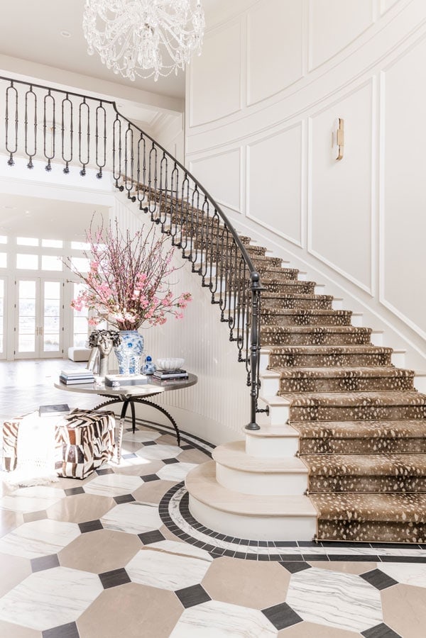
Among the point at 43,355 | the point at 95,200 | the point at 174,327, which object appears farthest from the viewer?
the point at 43,355

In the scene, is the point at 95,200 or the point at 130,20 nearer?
the point at 130,20

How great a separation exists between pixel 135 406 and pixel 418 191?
378 cm

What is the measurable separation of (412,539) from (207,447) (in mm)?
2016

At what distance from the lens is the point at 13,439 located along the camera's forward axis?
3211 millimetres

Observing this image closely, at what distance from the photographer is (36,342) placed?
1170cm

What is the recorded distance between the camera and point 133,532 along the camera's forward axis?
2.40m

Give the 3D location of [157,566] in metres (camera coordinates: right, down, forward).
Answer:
(-0.27, 1.21, 2.08)

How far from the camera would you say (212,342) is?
412 centimetres

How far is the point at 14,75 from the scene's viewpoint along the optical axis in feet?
22.9

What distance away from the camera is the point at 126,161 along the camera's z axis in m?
5.80

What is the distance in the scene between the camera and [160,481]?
3145 mm

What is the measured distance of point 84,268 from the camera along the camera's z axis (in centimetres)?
1277

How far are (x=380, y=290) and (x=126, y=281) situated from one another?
2431mm

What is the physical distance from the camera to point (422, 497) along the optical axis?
8.04 feet

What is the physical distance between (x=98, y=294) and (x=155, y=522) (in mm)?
2097

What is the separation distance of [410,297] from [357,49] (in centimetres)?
267

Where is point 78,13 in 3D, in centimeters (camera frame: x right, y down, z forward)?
(-194, -441, 612)

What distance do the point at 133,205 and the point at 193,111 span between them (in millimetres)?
2388

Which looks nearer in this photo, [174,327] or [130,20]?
[130,20]

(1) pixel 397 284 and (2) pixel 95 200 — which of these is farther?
(2) pixel 95 200

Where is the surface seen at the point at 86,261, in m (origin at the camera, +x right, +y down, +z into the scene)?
(-3.79, -1.71, 12.67)

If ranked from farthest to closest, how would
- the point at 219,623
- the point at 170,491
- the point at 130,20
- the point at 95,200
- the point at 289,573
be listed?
1. the point at 95,200
2. the point at 130,20
3. the point at 170,491
4. the point at 289,573
5. the point at 219,623
